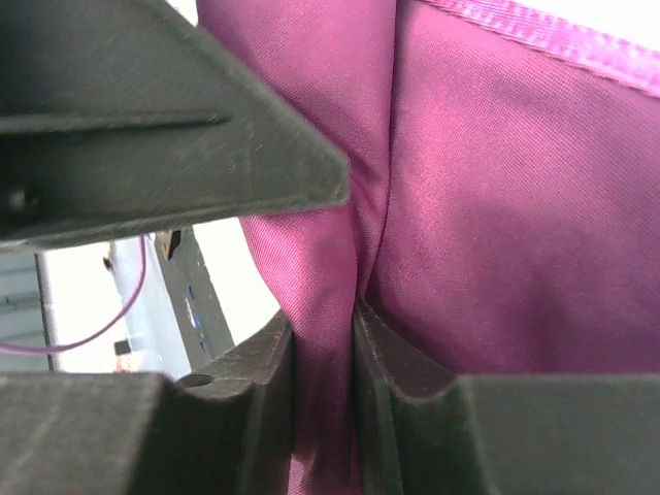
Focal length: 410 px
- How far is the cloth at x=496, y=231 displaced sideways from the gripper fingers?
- 43 millimetres to the right
